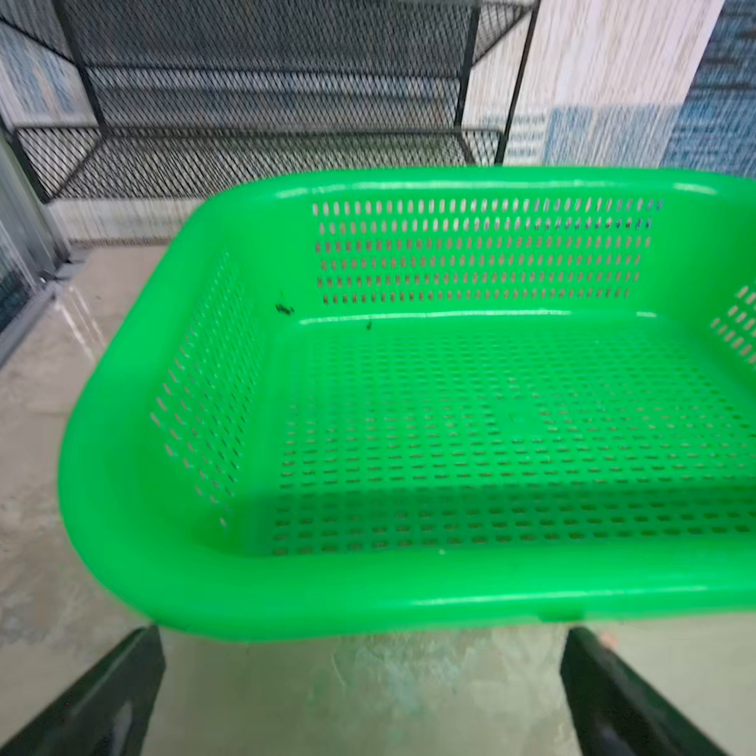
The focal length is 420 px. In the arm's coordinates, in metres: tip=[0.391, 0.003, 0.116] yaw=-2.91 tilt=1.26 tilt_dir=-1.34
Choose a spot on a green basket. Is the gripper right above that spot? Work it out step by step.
Green basket: at (371, 589)
Spot straight below the gripper: (358, 616)
Offset right in the image ≈ 0.002 m
Offset up in the image ≈ 0.006 m
Image right, in the arm's axes = (cos(yaw), sin(yaw)) = (cos(-2.91), sin(-2.91)) = (-0.973, -0.230)
Image up, in the arm's axes = (-sin(yaw), cos(yaw)) = (0.230, -0.973)
Move = offset right · image right + offset up · image up = 0.002 · (-0.973, -0.230) + 0.006 · (0.230, -0.973) = (-0.001, -0.006) m
Target = tip + move = (0.391, 0.003) + (-0.001, -0.006) = (0.390, -0.003) m
Length of the move = √((-0.001)² + (-0.006)²) = 0.006 m
Lined up (within 0.02 m)? 0.006 < 0.02, so yes
